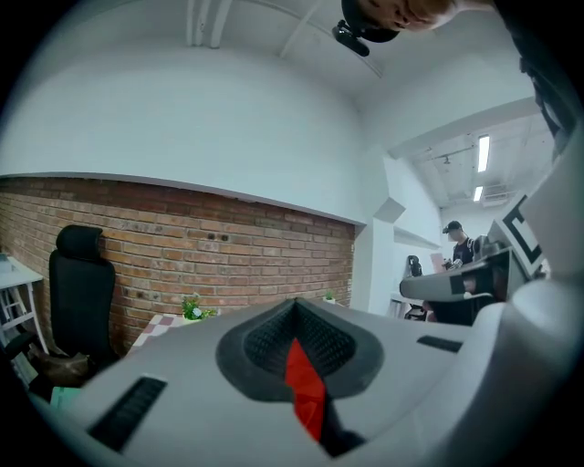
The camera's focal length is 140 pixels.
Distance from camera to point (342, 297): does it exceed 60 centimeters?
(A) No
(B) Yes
B
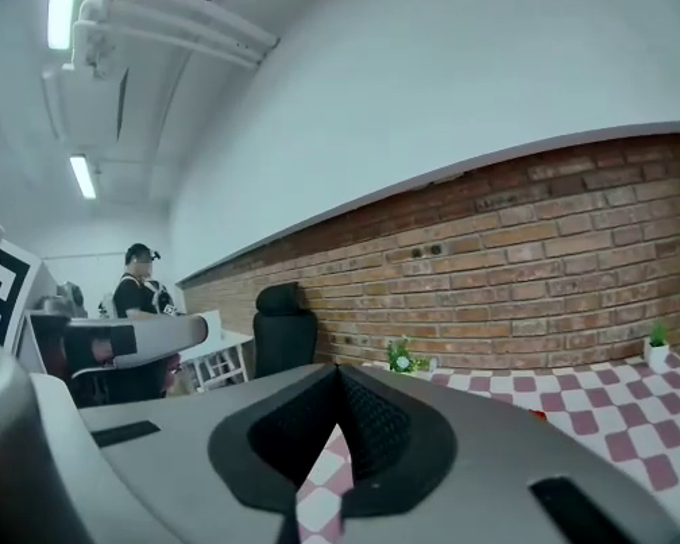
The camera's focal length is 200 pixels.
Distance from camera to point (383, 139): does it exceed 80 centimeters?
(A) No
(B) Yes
A
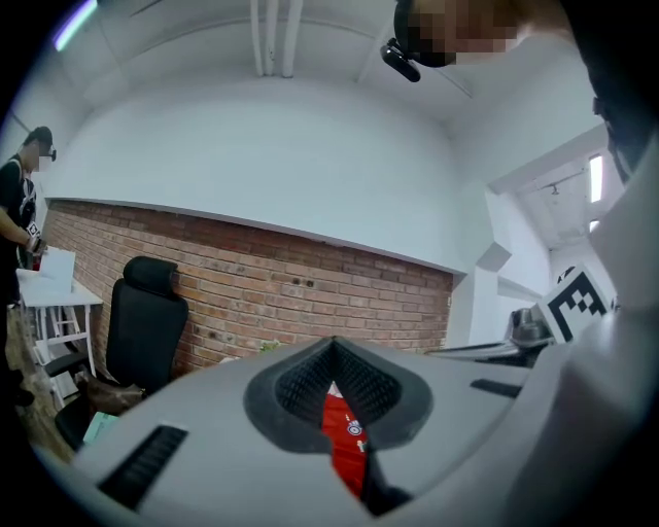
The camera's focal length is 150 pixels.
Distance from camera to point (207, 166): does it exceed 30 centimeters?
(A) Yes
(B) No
A
